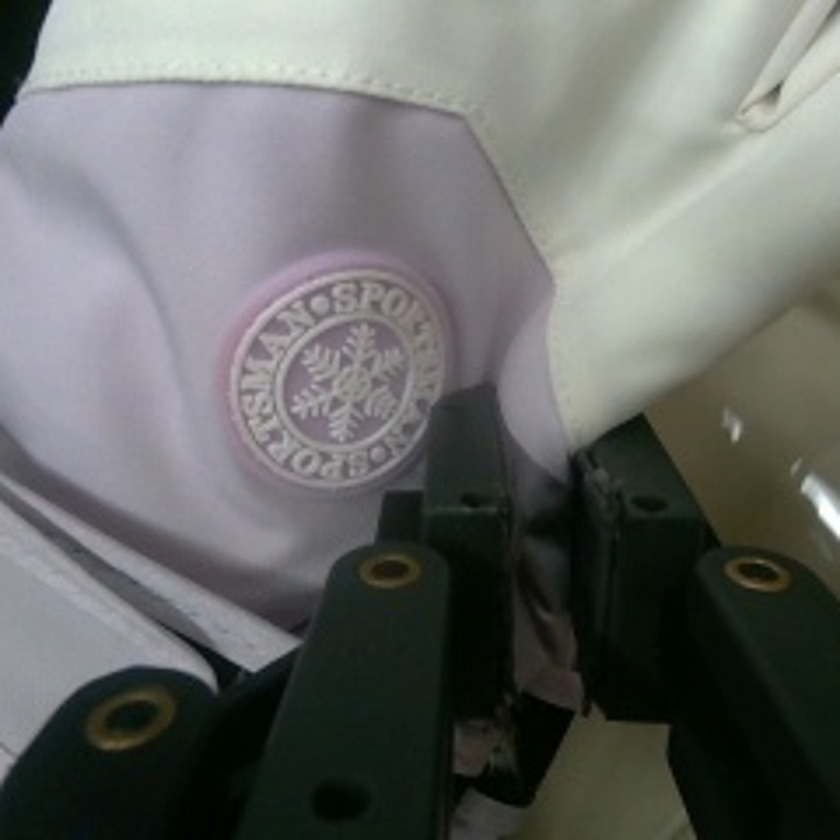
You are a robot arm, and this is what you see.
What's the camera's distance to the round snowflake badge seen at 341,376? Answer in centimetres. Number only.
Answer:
8.7
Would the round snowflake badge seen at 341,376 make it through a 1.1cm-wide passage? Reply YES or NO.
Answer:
NO
